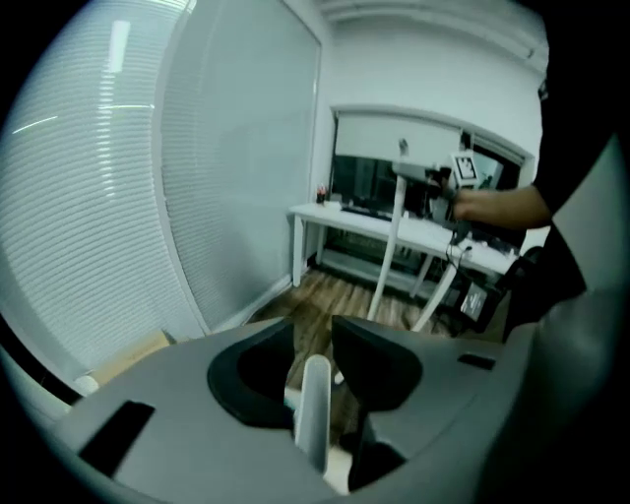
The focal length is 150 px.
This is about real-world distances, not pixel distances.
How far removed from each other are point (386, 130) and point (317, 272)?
1690mm

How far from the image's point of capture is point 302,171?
45.97 inches

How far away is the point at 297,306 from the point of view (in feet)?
3.953

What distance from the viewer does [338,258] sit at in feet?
6.108

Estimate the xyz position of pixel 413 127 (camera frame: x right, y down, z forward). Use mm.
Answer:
(970, -1178, 1029)

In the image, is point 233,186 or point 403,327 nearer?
point 233,186

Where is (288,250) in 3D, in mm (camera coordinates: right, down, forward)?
(-228, 16, 1342)

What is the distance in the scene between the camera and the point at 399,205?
272 millimetres

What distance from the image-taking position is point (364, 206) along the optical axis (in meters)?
1.323

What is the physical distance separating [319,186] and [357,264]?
103.3 cm

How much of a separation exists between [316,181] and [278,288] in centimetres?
110.1

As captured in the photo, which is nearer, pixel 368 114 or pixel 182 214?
pixel 182 214

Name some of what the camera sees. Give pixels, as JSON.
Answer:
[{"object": "glass wall", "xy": [148, 197]}]

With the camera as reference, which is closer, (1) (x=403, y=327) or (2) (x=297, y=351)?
(2) (x=297, y=351)

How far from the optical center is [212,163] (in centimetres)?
54.0

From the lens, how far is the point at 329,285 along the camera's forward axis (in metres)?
1.488

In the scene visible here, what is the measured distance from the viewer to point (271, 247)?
1113mm

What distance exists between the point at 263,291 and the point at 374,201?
1238mm
